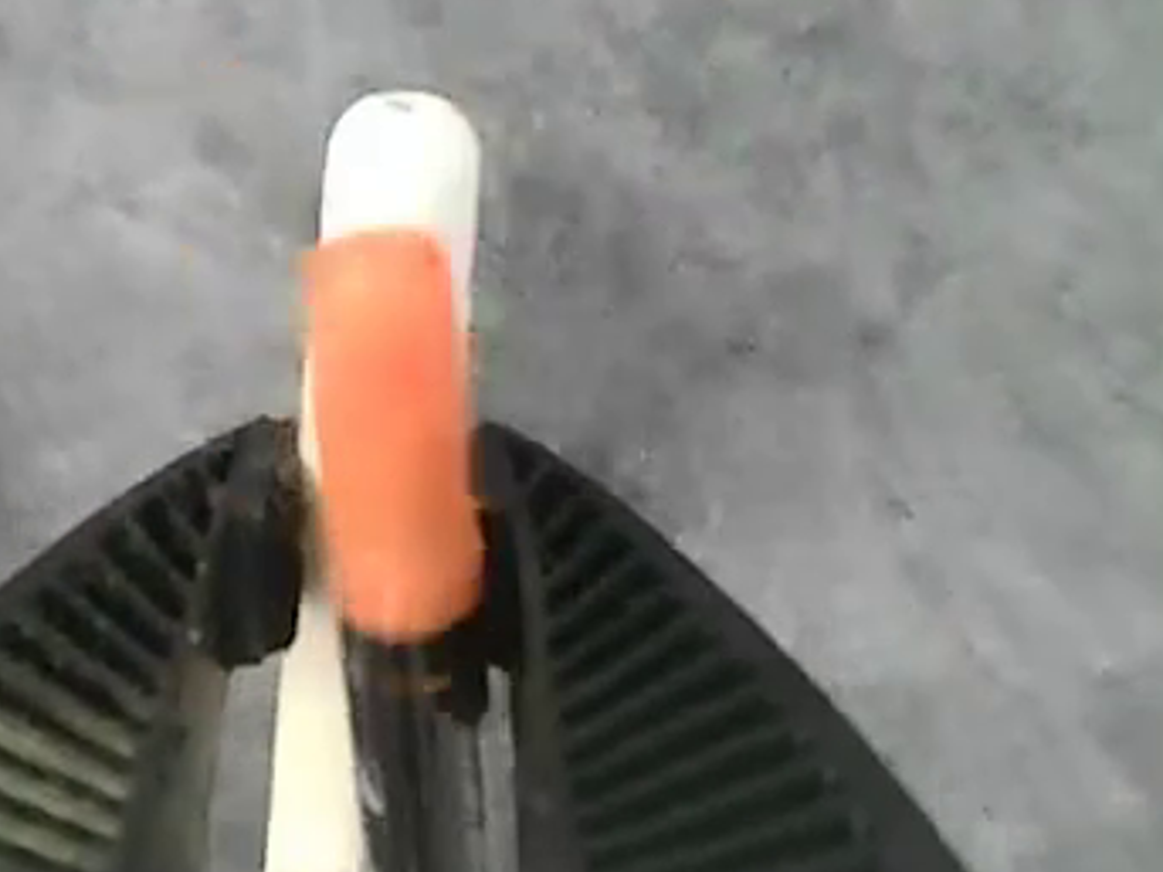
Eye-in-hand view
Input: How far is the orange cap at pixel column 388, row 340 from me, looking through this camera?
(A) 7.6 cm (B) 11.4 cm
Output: B
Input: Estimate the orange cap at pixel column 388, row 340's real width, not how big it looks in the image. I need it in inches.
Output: 0.5 in.
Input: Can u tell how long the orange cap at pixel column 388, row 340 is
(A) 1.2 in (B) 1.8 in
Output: A
